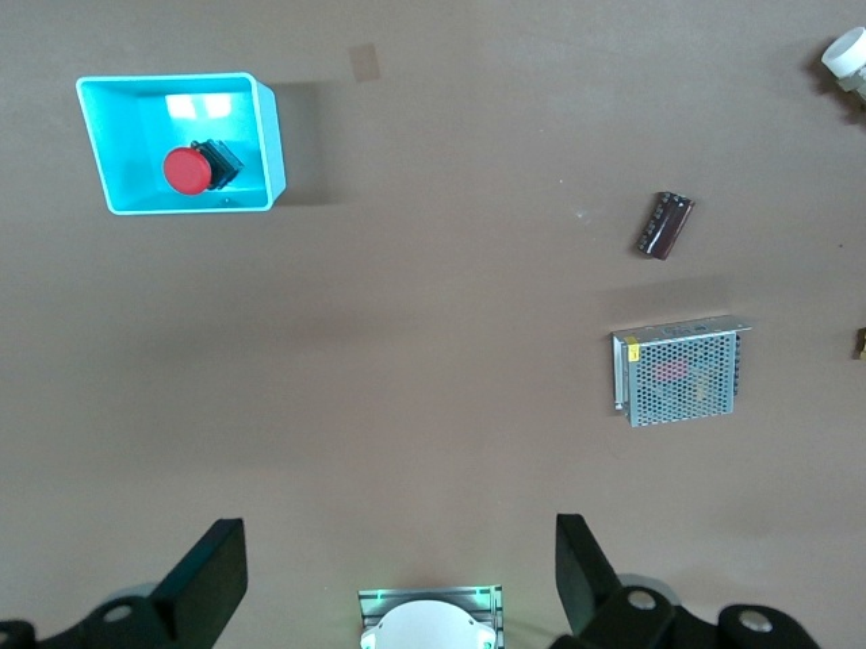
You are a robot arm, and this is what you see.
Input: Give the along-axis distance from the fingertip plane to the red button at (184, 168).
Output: 279 mm along the approach axis.
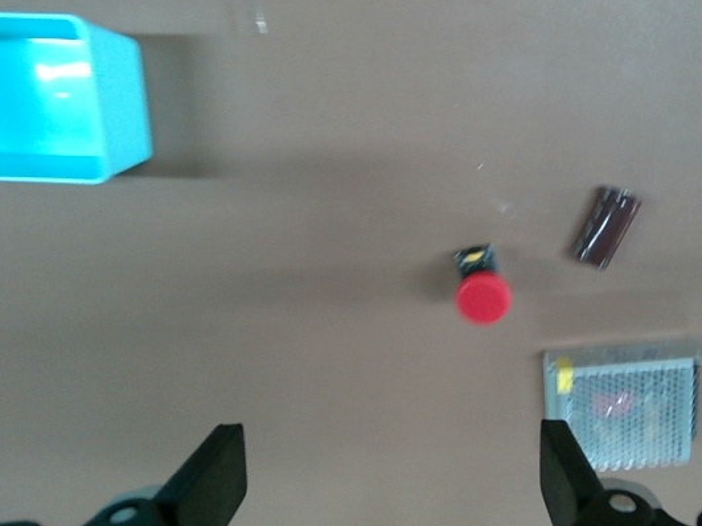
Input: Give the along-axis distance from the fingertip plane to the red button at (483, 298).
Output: 199 mm along the approach axis.
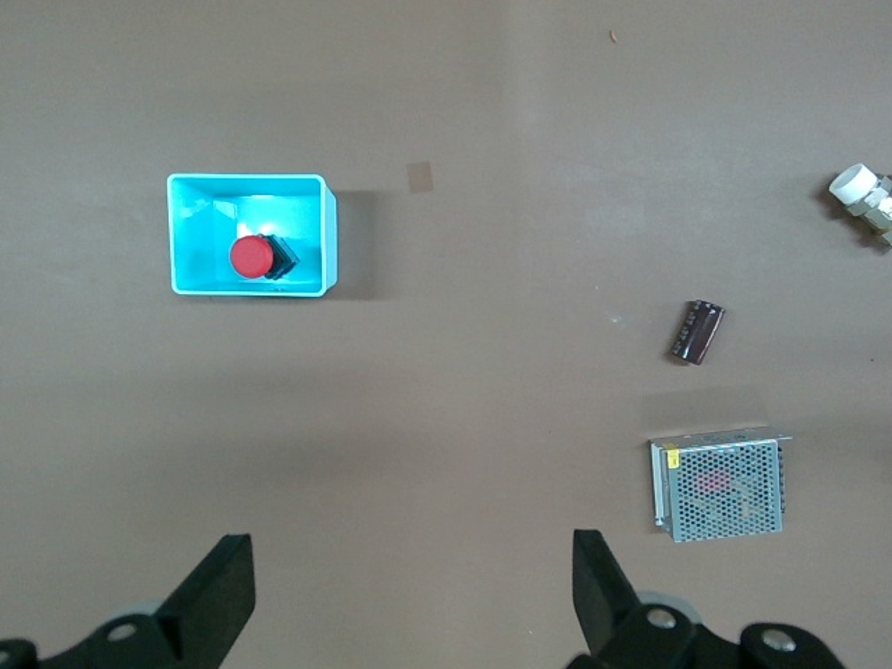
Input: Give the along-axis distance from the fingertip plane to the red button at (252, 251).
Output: 325 mm along the approach axis.
